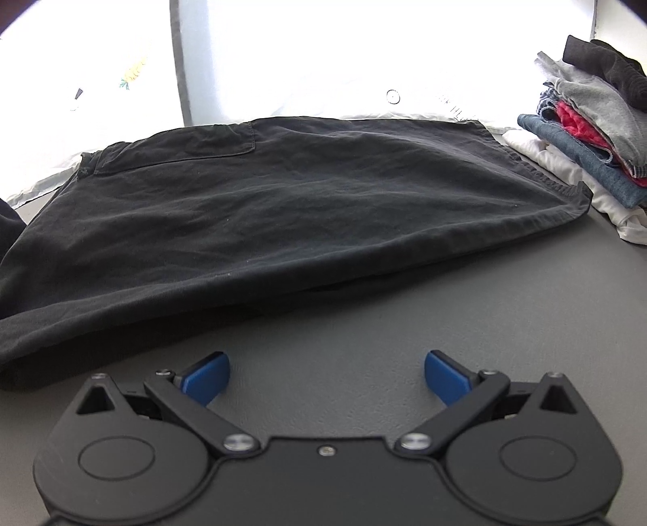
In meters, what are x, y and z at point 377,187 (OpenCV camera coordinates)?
(0.040, -0.082, 0.256)

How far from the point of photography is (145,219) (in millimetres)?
196

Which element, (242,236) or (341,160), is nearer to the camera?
(242,236)

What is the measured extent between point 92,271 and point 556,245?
0.407 m

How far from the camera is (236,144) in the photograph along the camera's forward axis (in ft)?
0.894

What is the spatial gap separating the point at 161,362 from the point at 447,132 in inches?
17.04

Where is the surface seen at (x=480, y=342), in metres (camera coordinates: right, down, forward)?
(0.089, 0.037, 0.162)

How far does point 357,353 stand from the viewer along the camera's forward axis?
0.523 ft

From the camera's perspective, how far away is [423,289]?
7.56 inches

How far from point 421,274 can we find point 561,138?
0.343 metres

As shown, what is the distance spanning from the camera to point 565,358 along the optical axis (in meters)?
0.149

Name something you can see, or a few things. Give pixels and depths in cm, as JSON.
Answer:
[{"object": "grey table", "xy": [466, 308], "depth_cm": 18.1}]

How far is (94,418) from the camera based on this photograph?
51 millimetres

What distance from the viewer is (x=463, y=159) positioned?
292 millimetres

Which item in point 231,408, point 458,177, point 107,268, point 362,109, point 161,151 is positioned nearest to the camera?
point 231,408

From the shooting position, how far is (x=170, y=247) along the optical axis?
0.194m

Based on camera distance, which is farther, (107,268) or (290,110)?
(290,110)

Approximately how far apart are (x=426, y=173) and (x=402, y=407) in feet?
0.761
